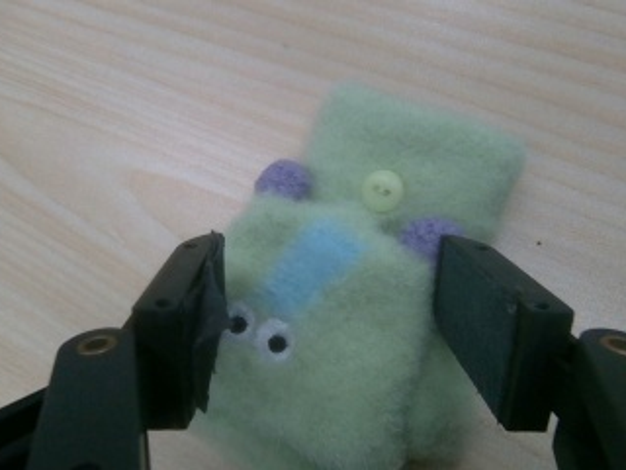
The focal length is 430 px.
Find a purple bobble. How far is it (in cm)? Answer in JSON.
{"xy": [284, 181], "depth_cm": 12.6}
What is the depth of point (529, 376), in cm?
6.8
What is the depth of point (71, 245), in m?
0.142
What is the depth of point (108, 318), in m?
0.134
